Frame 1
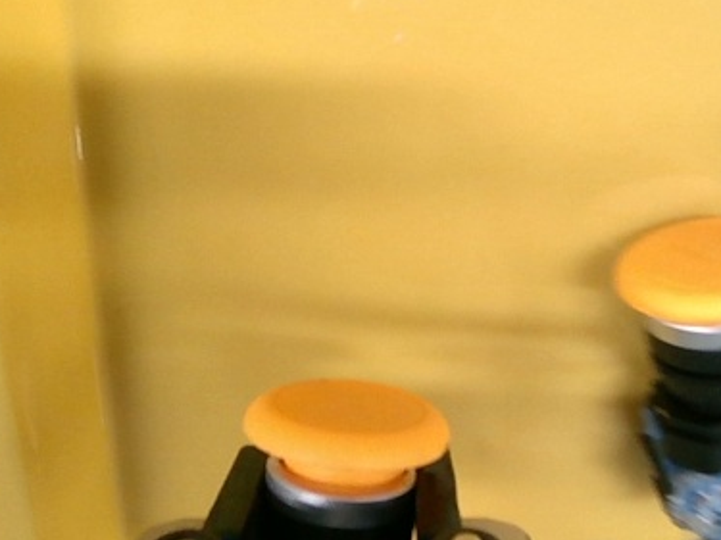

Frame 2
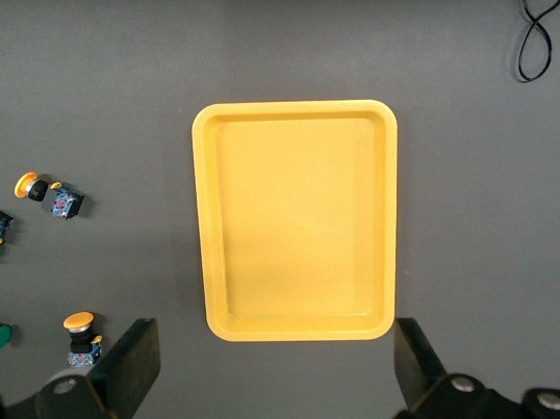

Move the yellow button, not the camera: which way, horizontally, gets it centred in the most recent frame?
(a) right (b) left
a
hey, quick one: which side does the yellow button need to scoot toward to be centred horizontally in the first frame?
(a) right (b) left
b
